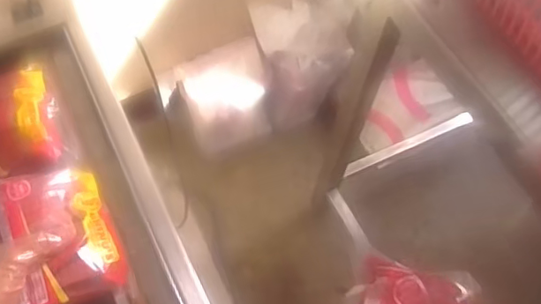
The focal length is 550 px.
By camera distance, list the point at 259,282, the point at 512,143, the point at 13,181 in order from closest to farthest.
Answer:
the point at 13,181, the point at 512,143, the point at 259,282

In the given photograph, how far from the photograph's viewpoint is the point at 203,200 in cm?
145.3

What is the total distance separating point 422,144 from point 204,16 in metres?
0.644

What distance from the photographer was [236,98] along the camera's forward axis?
1423mm

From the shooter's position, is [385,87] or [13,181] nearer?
[13,181]

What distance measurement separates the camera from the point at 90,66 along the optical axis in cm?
60.4

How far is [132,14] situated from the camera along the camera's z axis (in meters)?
1.230

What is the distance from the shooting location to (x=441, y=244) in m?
1.507

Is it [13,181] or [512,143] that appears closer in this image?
[13,181]

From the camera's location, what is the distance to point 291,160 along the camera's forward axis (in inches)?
58.66

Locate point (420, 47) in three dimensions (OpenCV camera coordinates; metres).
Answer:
(0.182, -0.129, 0.693)

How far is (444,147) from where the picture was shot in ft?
4.736

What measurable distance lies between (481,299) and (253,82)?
2.683 ft

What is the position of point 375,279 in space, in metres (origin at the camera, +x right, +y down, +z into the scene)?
(0.071, 0.088, 0.388)

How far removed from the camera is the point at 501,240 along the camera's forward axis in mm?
1448

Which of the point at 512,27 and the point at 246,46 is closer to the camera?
the point at 512,27

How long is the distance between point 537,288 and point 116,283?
124.7 cm

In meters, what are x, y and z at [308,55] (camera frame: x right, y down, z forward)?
(0.088, -0.233, 1.327)

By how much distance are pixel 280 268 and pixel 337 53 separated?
0.585 meters

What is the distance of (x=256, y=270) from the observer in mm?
1469

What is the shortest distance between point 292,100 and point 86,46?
2.815 feet

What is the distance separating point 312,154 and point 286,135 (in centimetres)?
8.9

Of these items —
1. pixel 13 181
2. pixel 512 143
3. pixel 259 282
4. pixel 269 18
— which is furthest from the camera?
pixel 259 282
